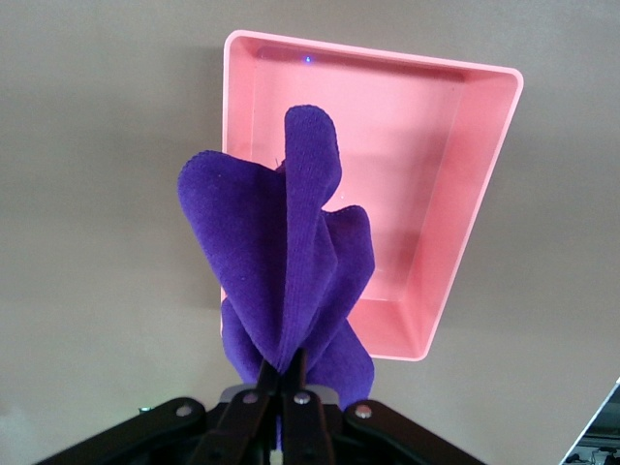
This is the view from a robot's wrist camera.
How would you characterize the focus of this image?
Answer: Generally clear and in focus.
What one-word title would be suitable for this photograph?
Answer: Grasping
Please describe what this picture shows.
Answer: A black gripper holds a bunched purple cloth above a pink rectangular tray resting on a plain grey surface.
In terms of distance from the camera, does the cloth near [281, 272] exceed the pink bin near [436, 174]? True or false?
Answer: false
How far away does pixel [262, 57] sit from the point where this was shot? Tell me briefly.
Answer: 0.376 metres, roughly.
